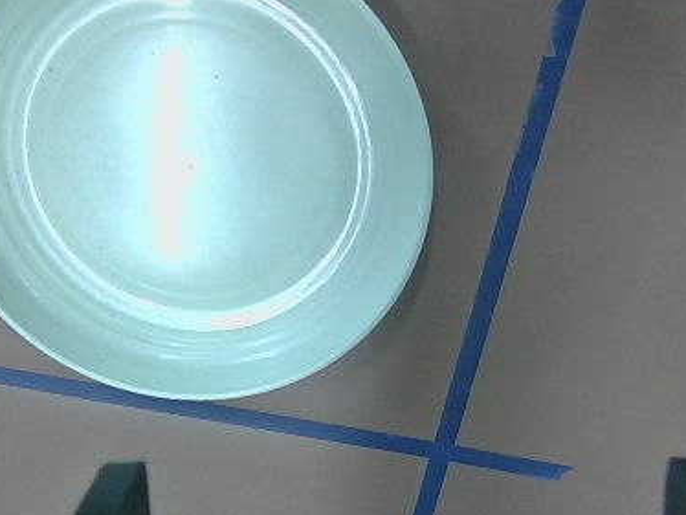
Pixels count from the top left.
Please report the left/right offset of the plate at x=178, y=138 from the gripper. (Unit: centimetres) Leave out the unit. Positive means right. -8.2
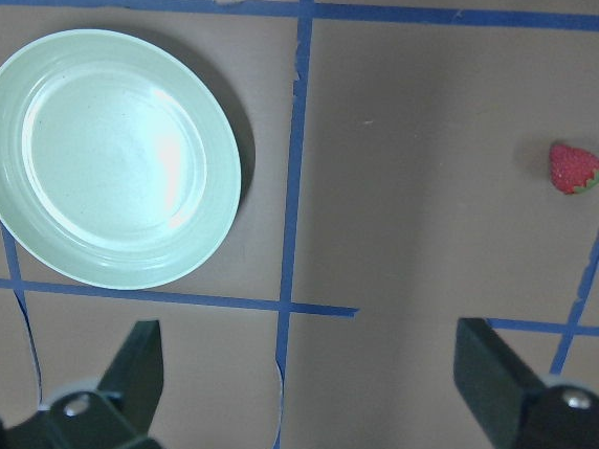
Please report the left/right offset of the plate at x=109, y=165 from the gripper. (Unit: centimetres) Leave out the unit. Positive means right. -14.2
